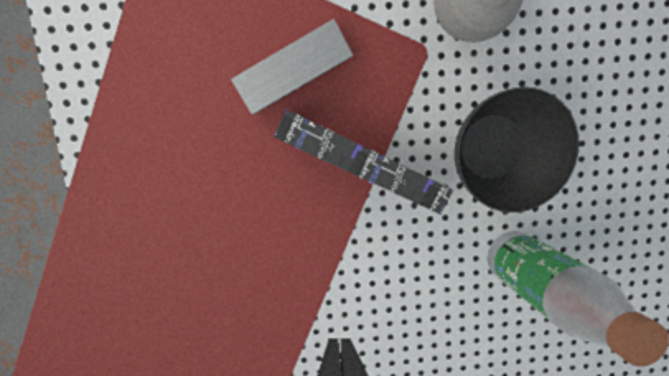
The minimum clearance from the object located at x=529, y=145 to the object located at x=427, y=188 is 0.9 cm.
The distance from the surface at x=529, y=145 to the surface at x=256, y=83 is 24.6 cm.
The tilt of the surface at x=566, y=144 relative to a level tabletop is 76 deg.
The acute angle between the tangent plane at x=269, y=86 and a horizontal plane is 0 deg.
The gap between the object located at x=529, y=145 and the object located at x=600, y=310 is 3.6 cm.
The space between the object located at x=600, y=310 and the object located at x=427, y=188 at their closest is 8.4 cm.
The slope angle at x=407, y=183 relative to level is 0 deg.
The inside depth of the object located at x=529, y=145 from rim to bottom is 4.7 cm.
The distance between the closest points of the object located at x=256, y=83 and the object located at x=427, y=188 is 1.1 cm.
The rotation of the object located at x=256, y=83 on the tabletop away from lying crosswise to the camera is 29 deg.
